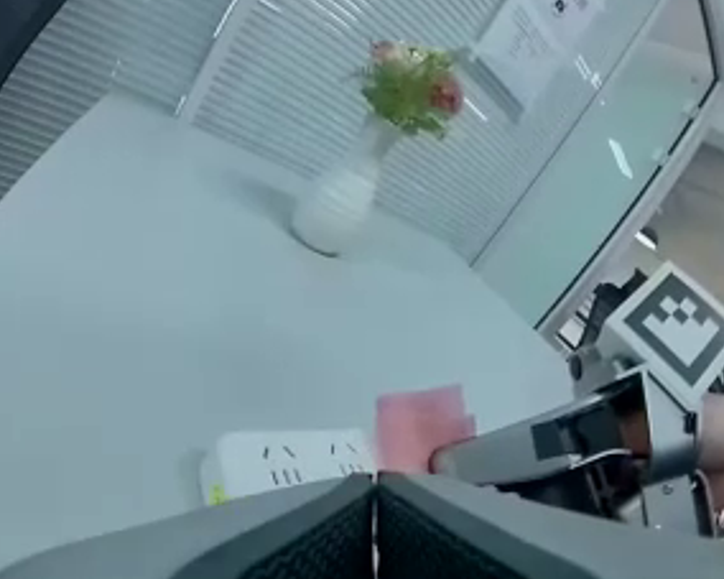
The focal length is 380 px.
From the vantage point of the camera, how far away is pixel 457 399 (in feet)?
0.733

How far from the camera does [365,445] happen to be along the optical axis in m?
0.227

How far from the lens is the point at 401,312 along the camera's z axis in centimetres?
54.6

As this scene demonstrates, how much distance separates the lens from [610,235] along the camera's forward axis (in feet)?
6.961

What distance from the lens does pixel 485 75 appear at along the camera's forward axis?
3.454ft

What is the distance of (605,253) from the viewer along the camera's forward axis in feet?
6.999

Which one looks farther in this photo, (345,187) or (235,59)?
(235,59)

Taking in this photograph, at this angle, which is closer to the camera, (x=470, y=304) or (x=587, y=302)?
(x=470, y=304)

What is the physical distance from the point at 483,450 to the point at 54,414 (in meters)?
0.220

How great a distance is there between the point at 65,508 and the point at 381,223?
3.016ft

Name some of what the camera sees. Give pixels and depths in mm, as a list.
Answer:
- cloth [421,419]: 219 mm
- power strip [291,460]: 187 mm

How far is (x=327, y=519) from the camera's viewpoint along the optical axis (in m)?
0.079

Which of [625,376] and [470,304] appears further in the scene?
[470,304]

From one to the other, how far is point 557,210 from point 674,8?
4.286 feet

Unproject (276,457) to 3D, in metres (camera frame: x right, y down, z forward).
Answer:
(-0.044, 0.085, 0.184)

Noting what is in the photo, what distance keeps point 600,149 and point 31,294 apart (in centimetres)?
200.8

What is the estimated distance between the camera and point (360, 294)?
20.36 inches

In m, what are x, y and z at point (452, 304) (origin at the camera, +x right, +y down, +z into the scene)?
(0.175, 0.030, 0.730)
